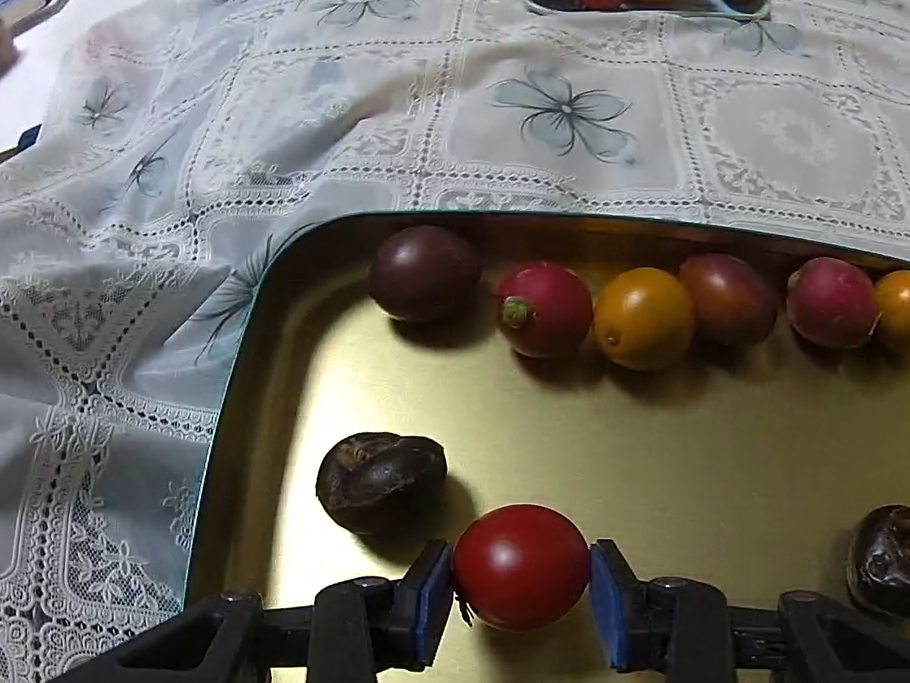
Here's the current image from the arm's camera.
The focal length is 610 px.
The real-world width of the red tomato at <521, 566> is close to 3.3 centimetres.
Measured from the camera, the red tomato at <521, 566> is 13.9 centimetres away.
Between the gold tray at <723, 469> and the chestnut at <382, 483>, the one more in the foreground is the chestnut.
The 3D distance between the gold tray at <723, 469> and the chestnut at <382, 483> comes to 12.5 centimetres.
